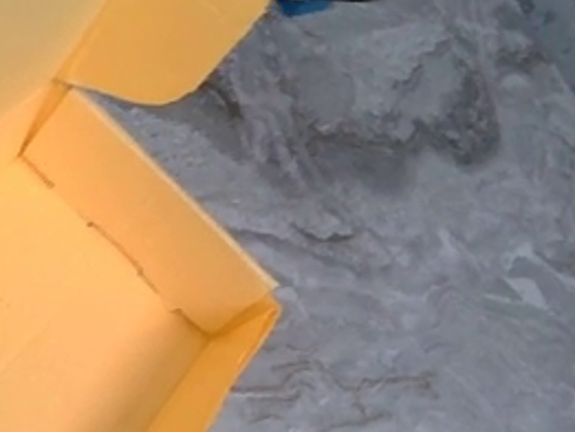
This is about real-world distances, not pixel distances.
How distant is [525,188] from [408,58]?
11.4cm

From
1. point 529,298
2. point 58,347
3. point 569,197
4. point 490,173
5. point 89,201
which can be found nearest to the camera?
point 58,347

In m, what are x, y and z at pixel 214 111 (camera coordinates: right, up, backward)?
(-0.034, 0.047, -0.406)

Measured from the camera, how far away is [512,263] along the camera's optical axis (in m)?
0.520

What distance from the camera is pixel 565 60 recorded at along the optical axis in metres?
0.755

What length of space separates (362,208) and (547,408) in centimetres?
14.9

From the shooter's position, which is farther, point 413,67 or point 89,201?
point 413,67

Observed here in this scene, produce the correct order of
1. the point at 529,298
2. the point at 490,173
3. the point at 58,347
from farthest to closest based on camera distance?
1. the point at 490,173
2. the point at 529,298
3. the point at 58,347

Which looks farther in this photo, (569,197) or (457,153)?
(569,197)

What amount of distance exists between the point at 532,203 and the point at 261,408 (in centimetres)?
30.4

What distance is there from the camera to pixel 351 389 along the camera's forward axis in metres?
0.374

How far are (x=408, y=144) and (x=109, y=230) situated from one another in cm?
23.8

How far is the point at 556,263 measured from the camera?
559mm

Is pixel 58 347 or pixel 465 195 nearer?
pixel 58 347

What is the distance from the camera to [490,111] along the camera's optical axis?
601 mm

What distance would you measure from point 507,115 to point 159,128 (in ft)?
1.037

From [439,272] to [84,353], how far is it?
0.230 metres

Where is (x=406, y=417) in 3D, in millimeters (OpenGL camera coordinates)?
(53, -91, -388)

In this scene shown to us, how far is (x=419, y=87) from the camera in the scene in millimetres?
550

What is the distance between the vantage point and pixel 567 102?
2.287 feet

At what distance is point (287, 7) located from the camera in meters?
0.446

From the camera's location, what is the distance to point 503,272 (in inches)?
20.03

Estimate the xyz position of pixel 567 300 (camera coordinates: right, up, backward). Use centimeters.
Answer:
(17.0, -5.3, -54.3)
